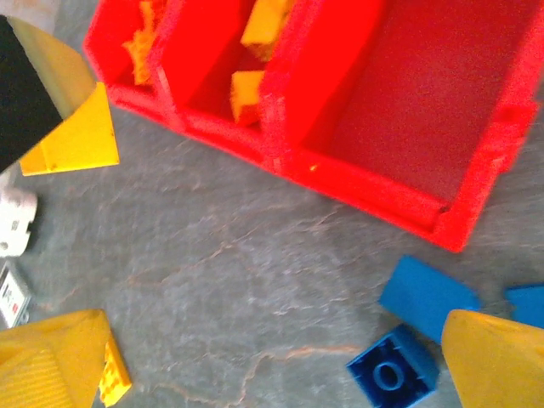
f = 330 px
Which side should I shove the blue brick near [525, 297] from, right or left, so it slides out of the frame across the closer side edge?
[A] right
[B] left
[B]
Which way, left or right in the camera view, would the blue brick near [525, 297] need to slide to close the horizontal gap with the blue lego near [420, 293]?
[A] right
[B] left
[B]
